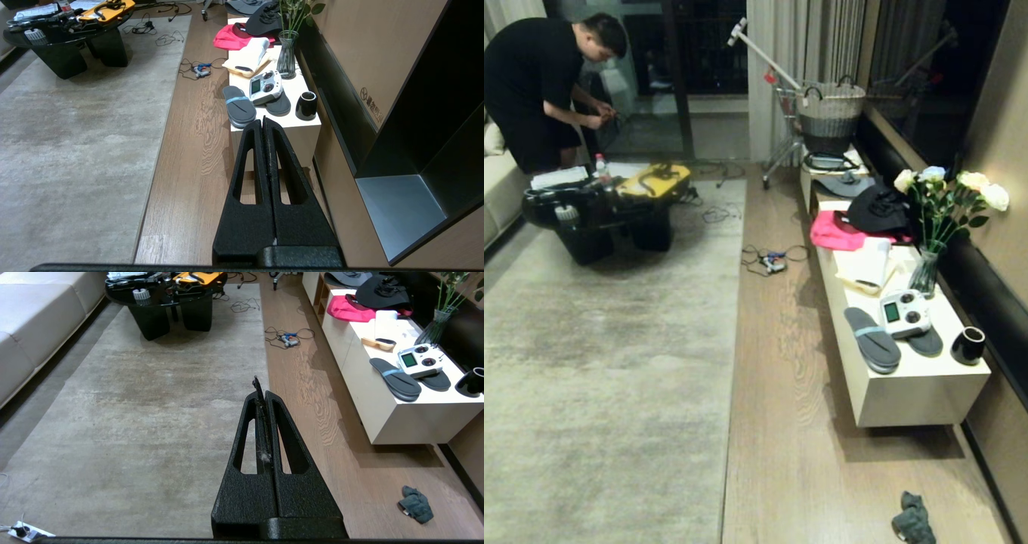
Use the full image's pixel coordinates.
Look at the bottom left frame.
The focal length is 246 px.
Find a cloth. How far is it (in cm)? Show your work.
Pixel: (416, 504)
Opposite edges: (406, 515), (423, 495)
Apparent size = sqrt((423 - 406)**2 + (515 - 495)**2) = 26 px
Physical size ~ 11.6 cm
Distance from the camera = focal length * physical size / apparent size = 246 * 11.6 / 26 = 109.8 cm
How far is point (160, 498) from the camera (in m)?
1.158
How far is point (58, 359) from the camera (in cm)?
189.4
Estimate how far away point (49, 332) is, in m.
1.726
